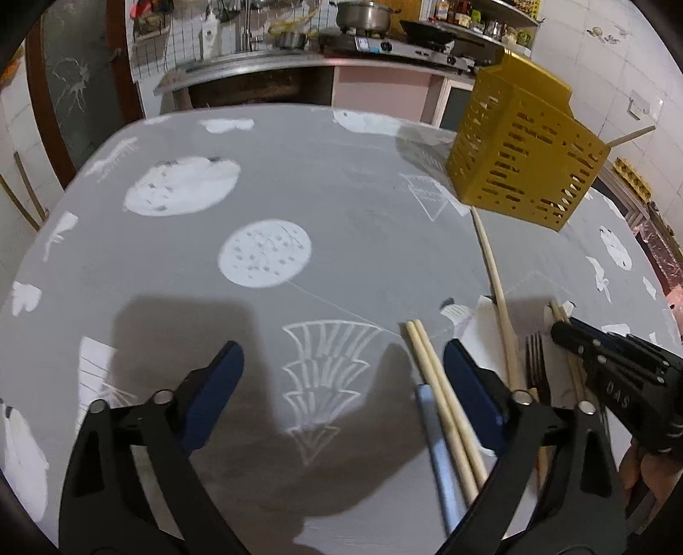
Prompt: which is deeper the point at (366, 51) or the table seen at (320, 179)
Response: The point at (366, 51)

Prompt: which is deeper the blue-grey handle seen at (435, 448) or the point at (519, 271)
Response: The point at (519, 271)

Prompt: which is deeper the point at (549, 360) or the point at (251, 477)
Response: The point at (549, 360)

Prompt: which is deeper the point at (453, 165) or the point at (235, 443)
Response: The point at (453, 165)

Prompt: Please give distance of the blue-grey handle seen at (435, 448) from the table seen at (320, 179). Round it.
Response: 22 centimetres

